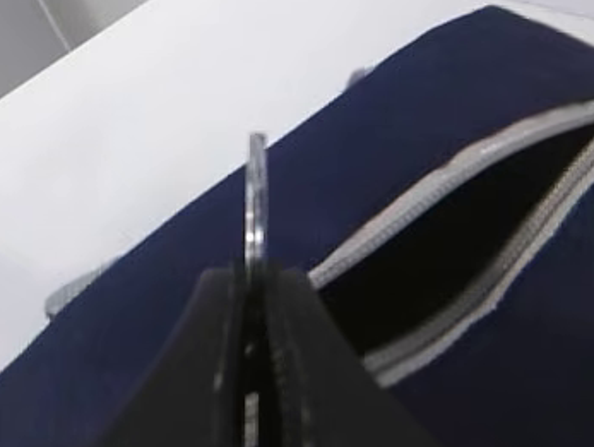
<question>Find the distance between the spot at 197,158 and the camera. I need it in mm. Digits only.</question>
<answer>572</answer>
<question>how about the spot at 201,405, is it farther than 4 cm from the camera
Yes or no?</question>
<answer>Yes.</answer>
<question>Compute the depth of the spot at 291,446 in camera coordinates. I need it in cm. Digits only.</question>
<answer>7.8</answer>
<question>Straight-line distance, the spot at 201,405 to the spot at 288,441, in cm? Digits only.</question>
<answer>1.0</answer>
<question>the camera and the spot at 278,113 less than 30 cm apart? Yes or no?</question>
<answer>No.</answer>
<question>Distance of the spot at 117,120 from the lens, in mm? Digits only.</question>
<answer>632</answer>
